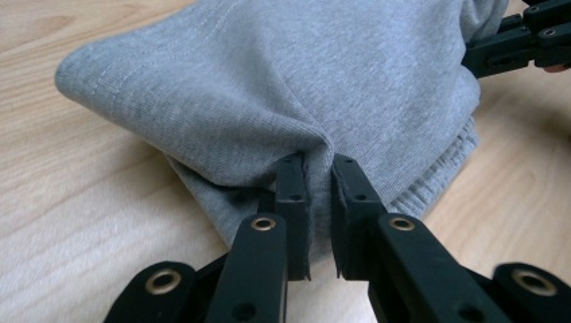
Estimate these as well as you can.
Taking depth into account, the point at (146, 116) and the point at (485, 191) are 18.3 cm apart.
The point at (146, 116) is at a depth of 8.4 cm.
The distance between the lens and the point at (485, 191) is 17.1 cm.
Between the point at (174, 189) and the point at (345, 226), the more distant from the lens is the point at (174, 189).
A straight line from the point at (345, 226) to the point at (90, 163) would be 10.5 cm long.
